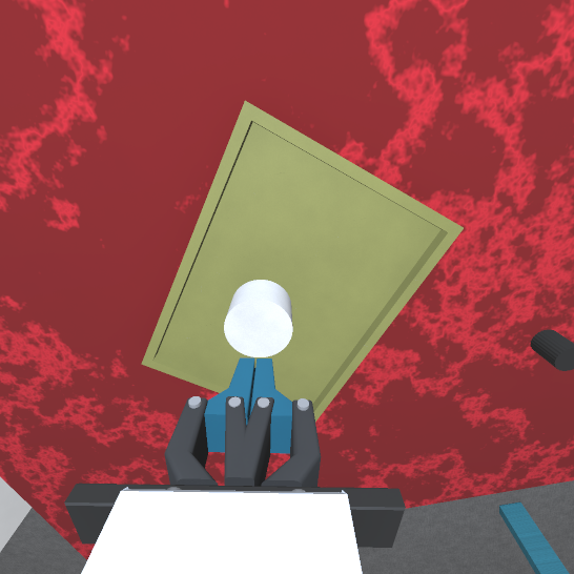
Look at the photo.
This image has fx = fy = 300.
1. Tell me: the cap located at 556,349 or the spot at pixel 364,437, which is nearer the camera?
The cap located at 556,349.
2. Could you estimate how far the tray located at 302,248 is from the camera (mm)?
203 mm.
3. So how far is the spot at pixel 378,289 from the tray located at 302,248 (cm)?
6 cm.
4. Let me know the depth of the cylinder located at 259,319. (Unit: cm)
19 cm.
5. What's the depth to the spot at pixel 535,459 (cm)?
30 cm.
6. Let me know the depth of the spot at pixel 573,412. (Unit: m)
0.27 m.
